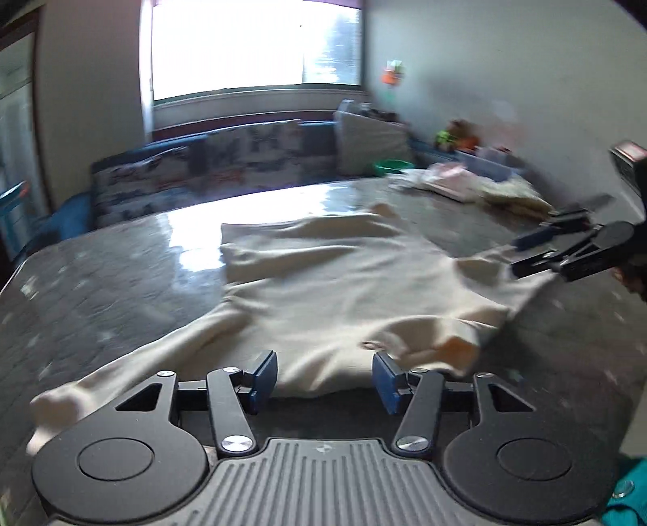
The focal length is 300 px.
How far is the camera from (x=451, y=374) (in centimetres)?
19.9

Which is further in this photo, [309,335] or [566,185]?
[566,185]

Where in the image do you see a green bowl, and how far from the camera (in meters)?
[390, 165], 1.848 meters

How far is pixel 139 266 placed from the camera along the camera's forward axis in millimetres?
368

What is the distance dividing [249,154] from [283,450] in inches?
72.14

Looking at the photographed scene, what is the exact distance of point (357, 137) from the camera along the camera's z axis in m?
1.881

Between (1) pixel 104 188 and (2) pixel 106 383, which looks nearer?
(2) pixel 106 383

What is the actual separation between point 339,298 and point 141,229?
0.408 meters

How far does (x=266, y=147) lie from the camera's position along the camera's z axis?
65.72 inches

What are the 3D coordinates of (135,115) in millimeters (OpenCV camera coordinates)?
(-1185, -1054, 1378)

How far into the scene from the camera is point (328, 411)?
0.198 metres

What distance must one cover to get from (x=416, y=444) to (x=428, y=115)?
99.81 inches

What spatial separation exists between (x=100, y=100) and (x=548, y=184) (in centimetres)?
276.7

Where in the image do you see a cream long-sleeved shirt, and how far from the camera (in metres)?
[324,291], 0.318 metres

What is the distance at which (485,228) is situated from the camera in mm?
470

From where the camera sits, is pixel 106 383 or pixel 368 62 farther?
pixel 368 62

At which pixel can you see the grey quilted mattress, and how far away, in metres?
(101,291), 0.315 metres

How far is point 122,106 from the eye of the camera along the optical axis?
1.299 meters

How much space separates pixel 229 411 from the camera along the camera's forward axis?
7.5cm

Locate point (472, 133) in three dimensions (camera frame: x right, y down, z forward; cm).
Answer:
(103.4, -105.6, 174.0)
